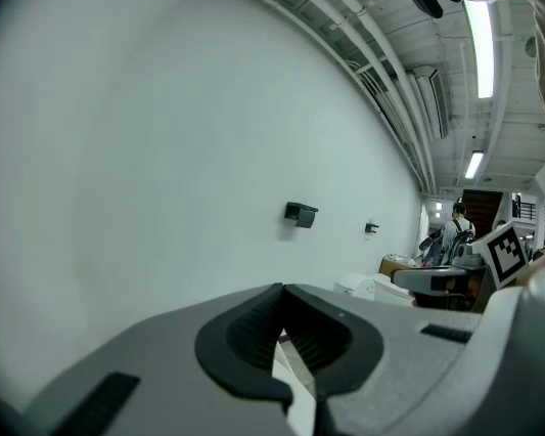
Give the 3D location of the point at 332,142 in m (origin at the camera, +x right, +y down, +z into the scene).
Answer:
(0.467, -0.590, 1.078)

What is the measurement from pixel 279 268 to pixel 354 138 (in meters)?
1.32

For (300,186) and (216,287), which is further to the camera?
(300,186)

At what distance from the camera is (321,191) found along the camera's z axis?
1.07 metres

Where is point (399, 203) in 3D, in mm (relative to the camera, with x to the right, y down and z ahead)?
(2180, -241, 2174)

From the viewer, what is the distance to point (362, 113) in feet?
4.22

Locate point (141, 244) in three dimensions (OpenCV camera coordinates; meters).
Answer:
(-0.560, 0.115, 0.557)

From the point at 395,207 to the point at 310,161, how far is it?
204.5 cm

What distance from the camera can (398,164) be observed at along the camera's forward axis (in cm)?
201.3

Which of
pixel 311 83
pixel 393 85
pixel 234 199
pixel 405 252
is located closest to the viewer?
pixel 234 199

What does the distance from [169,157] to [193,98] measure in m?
0.30

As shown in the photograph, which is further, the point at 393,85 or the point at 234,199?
the point at 393,85

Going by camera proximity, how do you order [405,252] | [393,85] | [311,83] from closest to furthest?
1. [311,83]
2. [393,85]
3. [405,252]

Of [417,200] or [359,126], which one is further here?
[417,200]

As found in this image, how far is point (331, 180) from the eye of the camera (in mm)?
1116

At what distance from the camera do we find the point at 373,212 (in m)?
1.60

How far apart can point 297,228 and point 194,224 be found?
0.60 m

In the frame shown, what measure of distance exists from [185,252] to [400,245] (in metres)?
3.52

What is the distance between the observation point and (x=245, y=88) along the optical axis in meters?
0.68

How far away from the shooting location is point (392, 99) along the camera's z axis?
1222 millimetres

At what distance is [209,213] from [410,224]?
4.18 metres

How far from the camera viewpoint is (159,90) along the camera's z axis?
479mm

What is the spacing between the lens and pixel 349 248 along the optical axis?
138.2 centimetres
